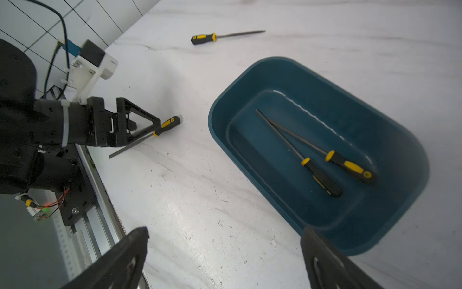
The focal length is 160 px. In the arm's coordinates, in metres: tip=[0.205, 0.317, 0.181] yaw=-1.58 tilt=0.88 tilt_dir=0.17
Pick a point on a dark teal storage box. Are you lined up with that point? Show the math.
Dark teal storage box: at (296, 97)
Where the gripper would land if lowered straight down: (249, 225)
Error right in the image ≈ 0.092 m
Error up in the image ≈ 0.192 m
Image right, in the arm's axes = (cos(yaw), sin(yaw)) = (cos(-1.58), sin(-1.58)) = (-0.009, -1.000)
Image up, in the arm's axes = (-sin(yaw), cos(yaw)) = (1.000, -0.009)
Move = error right × image right + error up × image up = 0.092 × (-0.009, -1.000) + 0.192 × (1.000, -0.009) = (0.191, -0.094) m
New position = tip + move = (0.205, 0.317) + (0.191, -0.094) = (0.396, 0.223) m
Distance to move = √(0.191² + (-0.094)²) = 0.213 m
Lined up (within 0.02 m)? 0.213 ≥ 0.02, so no
